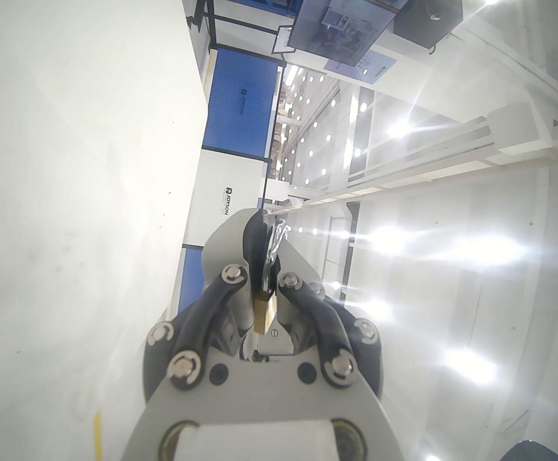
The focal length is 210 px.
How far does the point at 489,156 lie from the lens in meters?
3.408

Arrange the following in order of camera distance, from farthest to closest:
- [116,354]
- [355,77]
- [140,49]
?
1. [355,77]
2. [116,354]
3. [140,49]

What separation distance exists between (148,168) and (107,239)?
127 millimetres

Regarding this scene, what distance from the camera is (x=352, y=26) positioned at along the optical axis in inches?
70.87

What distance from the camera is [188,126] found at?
0.453 m

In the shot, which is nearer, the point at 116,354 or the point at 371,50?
the point at 116,354

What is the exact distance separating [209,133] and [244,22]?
1.366m

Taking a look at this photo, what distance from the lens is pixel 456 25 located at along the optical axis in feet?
6.892

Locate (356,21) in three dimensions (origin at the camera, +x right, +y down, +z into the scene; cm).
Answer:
(77.1, -187.4, 173.6)

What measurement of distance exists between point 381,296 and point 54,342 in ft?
18.883

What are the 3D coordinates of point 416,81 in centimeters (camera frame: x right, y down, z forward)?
(212.3, -215.6, 286.7)

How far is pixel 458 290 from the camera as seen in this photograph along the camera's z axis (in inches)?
137.98

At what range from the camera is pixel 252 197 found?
3.099 m

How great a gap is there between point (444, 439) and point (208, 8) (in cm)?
761.9

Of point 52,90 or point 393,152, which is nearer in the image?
point 52,90

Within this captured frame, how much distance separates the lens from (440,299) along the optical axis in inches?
147.66

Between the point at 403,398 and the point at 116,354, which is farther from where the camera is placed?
the point at 403,398

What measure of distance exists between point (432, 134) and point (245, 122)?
397.3cm

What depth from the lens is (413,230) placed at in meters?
4.325

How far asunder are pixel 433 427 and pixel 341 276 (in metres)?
3.724

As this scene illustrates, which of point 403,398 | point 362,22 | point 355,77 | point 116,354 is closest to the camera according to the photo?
point 116,354

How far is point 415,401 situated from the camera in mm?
3969

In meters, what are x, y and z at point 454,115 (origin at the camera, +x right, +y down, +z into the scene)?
(3.151, -1.969, 3.347)
